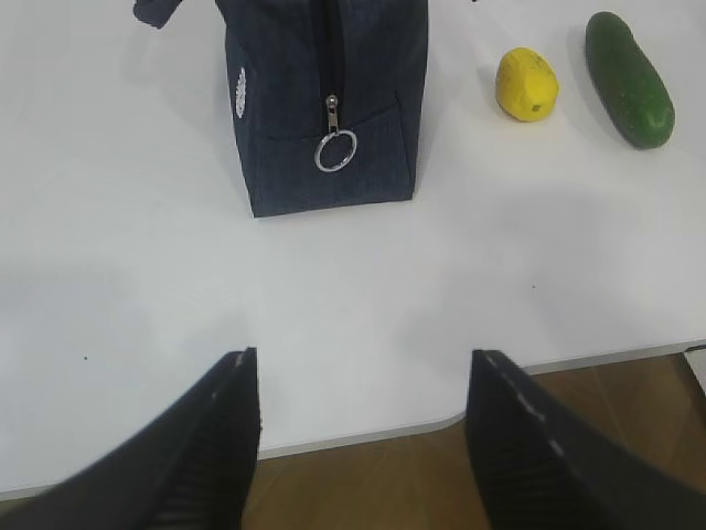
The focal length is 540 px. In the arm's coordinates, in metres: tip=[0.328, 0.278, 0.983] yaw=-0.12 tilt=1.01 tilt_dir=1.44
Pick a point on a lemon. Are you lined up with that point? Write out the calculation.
Lemon: pixel (526, 84)
Spot straight below the gripper: below the image
Error right in the image ≈ 0.147 m
Error up in the image ≈ 0.346 m
Image right, in the arm's axes = (cos(yaw), sin(yaw)) = (cos(-0.12), sin(-0.12)) = (0.993, -0.120)
Image up, in the arm's axes = (-sin(yaw), cos(yaw)) = (0.120, 0.993)
Move = error right × image right + error up × image up = 0.147 × (0.993, -0.120) + 0.346 × (0.120, 0.993) = (0.187, 0.326) m
New position = tip + move = (0.328, 0.278) + (0.187, 0.326) = (0.515, 0.604) m
Length of the move = √(0.187² + 0.326²) = 0.376 m
Lined up (within 0.02 m)? 0.376 ≥ 0.02, so no
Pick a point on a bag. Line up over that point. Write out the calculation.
Bag: pixel (321, 110)
Spot straight below the gripper: below the image
Error right in the image ≈ -0.022 m
Error up in the image ≈ 0.241 m
Image right, in the arm's axes = (cos(yaw), sin(yaw)) = (cos(-0.12), sin(-0.12)) = (0.993, -0.120)
Image up, in the arm's axes = (-sin(yaw), cos(yaw)) = (0.120, 0.993)
Move = error right × image right + error up × image up = -0.022 × (0.993, -0.120) + 0.241 × (0.120, 0.993) = (0.007, 0.242) m
New position = tip + move = (0.328, 0.278) + (0.007, 0.242) = (0.335, 0.520) m
Length of the move = √(0.007² + 0.242²) = 0.242 m
Lined up already (within 0.02 m)? 0.242 ≥ 0.02, so no
